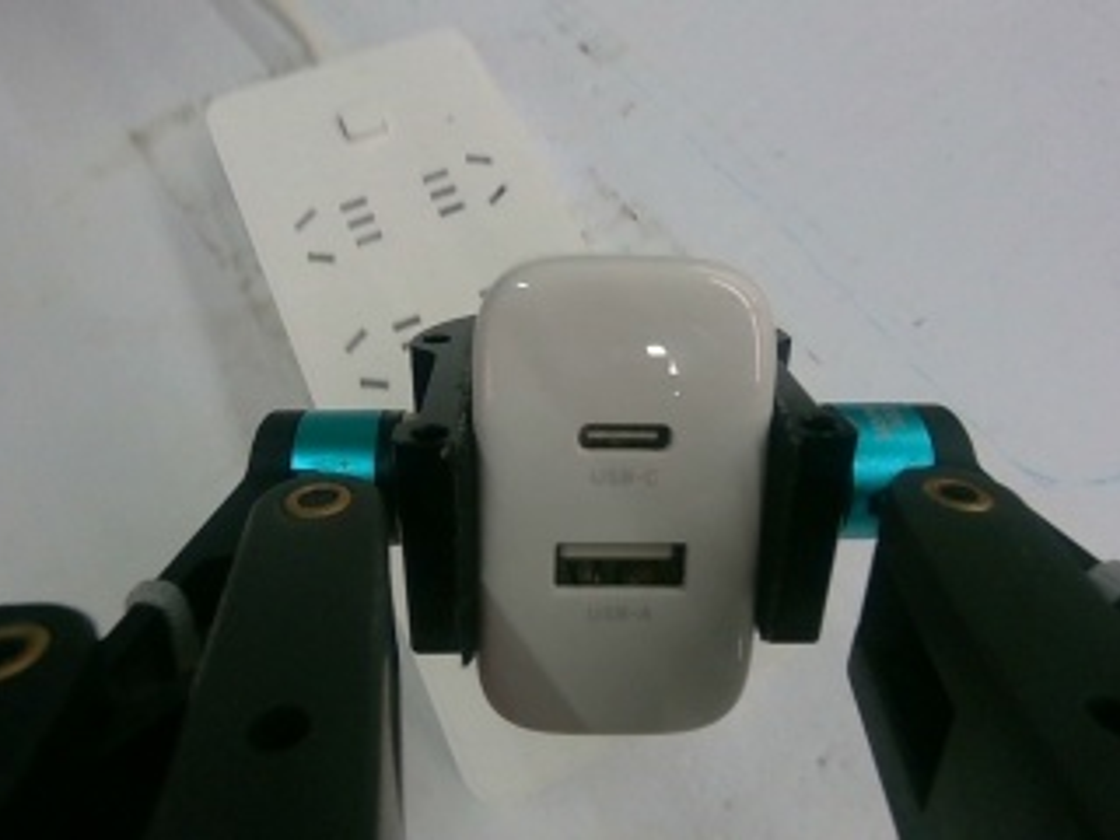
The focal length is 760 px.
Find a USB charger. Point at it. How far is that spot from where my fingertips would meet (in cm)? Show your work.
Where the fingertips would meet: at (591, 463), depth ≈ 11.2 cm
USB charger: at (621, 491), depth ≈ 9.2 cm
Forward = object depth - fingertip depth = 9.2 - 11.2 = -2.0 cm
Right of the fingertips ≈ 0.2 cm
Down from the fingertips ≈ 0.2 cm
Straight-line distance = sqrt(forward^2 + right^2 + down^2) = sqrt((-2.0)^2 + 0.2^2 + 0.2^2) = 2.0 cm
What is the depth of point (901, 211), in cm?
26.1
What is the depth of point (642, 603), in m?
0.095
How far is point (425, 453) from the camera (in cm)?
8.5
